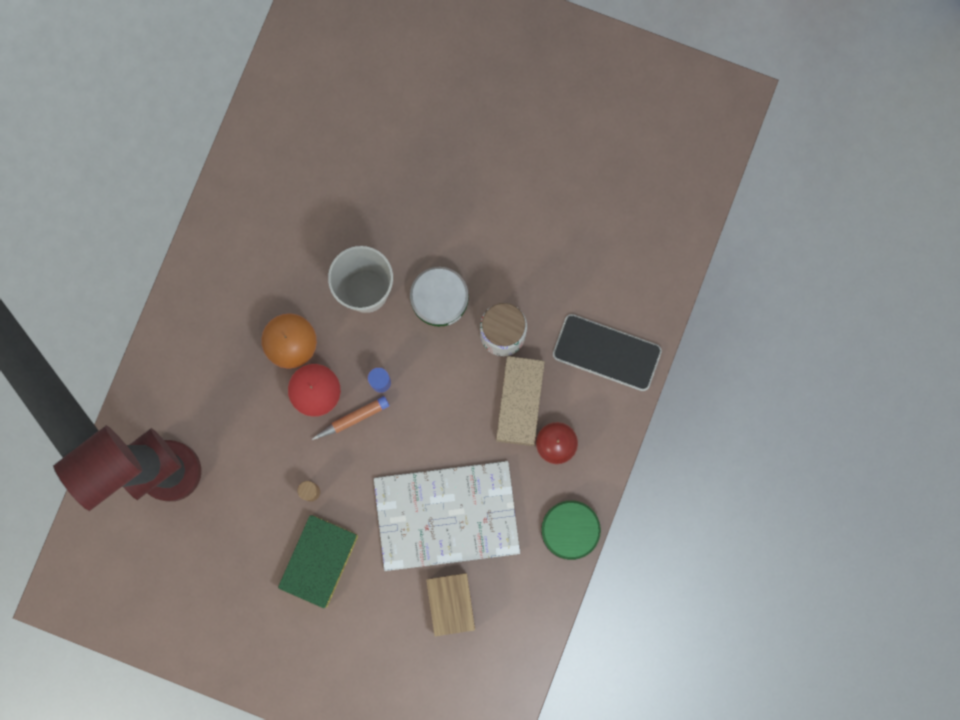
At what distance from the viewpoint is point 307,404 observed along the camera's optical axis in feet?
7.22

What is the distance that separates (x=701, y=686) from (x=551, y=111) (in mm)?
1199

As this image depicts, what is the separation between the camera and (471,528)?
222.9 centimetres

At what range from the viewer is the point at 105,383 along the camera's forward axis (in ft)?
9.83

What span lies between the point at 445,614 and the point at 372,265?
51.3 centimetres

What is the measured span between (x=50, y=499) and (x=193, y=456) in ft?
2.82

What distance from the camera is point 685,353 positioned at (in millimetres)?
3002

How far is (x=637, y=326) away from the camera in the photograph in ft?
7.48

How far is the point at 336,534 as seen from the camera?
2.21 meters

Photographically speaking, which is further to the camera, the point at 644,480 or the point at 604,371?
the point at 644,480

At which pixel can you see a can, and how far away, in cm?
[570,530], 220.7 cm

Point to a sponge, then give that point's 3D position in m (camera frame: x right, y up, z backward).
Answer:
[318,561], at (-0.231, -0.288, -2.207)

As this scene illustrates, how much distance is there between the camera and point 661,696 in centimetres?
291.9

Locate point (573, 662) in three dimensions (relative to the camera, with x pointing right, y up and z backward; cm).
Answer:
(17.7, -57.3, -292.7)

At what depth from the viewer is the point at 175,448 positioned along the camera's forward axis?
2222 mm

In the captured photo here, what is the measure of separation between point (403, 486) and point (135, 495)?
0.39m

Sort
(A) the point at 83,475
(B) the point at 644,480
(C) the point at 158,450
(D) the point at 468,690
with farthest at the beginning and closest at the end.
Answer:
(B) the point at 644,480 → (D) the point at 468,690 → (C) the point at 158,450 → (A) the point at 83,475

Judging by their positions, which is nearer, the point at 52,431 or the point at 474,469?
the point at 52,431

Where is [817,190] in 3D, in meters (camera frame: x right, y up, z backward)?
(0.665, 0.334, -3.043)
